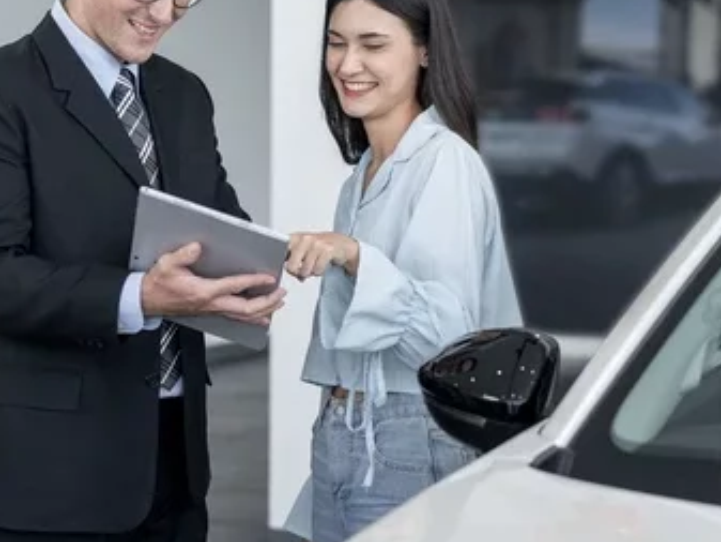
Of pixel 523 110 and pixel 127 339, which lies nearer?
pixel 127 339

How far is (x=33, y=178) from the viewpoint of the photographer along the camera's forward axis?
2396 millimetres

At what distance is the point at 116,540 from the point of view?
2508 mm

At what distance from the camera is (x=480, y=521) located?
174 centimetres

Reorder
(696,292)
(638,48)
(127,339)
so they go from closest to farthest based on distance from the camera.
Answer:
1. (696,292)
2. (127,339)
3. (638,48)

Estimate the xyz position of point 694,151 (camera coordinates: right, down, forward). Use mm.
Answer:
(1942, -697, 10731)

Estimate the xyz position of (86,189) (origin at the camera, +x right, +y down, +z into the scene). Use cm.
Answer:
(-35, -11, 242)

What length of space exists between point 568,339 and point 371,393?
856 cm

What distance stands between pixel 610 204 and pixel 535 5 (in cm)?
128

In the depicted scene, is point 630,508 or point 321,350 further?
point 321,350

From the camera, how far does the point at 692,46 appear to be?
10743mm

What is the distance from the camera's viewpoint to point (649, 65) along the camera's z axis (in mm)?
10856

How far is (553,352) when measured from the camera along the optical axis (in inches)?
82.7

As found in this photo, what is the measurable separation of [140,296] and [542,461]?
0.62 meters

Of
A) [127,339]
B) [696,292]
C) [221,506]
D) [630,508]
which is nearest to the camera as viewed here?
[630,508]

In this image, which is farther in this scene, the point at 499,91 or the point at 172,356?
the point at 499,91

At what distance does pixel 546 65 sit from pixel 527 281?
1.30 m

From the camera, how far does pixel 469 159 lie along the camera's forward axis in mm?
2606

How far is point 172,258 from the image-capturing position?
225 centimetres

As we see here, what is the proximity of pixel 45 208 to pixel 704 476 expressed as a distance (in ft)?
3.25

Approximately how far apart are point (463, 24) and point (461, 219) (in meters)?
8.67

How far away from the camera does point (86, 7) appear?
2.45 metres

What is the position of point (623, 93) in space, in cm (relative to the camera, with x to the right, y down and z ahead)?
(155, -105, 1090)
